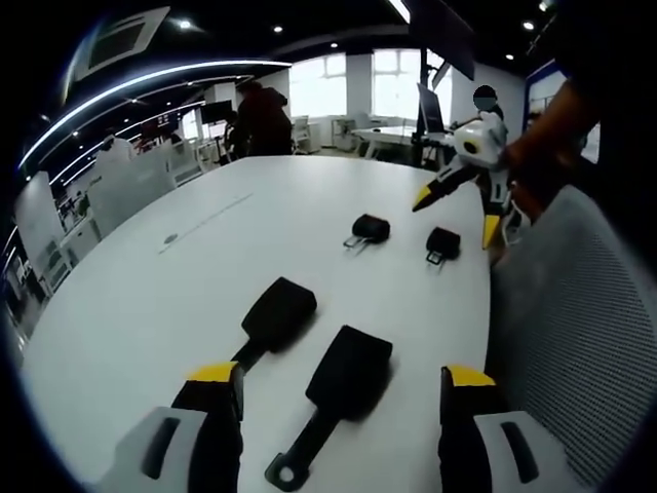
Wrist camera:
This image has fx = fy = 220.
1. Where along the depth axis is the point at (x=416, y=312), counting from the camera? Give it in cm. Answer in a sentence.
The range from the camera to the point at (x=416, y=312) is 23.0 centimetres.
2. the point at (x=403, y=314) further from lens than the point at (x=265, y=219)
(yes/no)
No.
3. Looking at this photo, what's the depth of the point at (x=299, y=117)? Give it in cm. Answer in a sentence.
By my estimate, the point at (x=299, y=117) is 404.4 centimetres from the camera.
4. Not the pixel distance, the real one: how far is the point at (x=403, y=314) from the point at (x=180, y=235)? Give it in cm. Answer in a sentence.
The distance separating the point at (x=403, y=314) and the point at (x=180, y=235) is roughly 46.9 centimetres.
5. Is the point at (x=288, y=330) less than 40 centimetres out from the lens? (yes/no)
Yes.
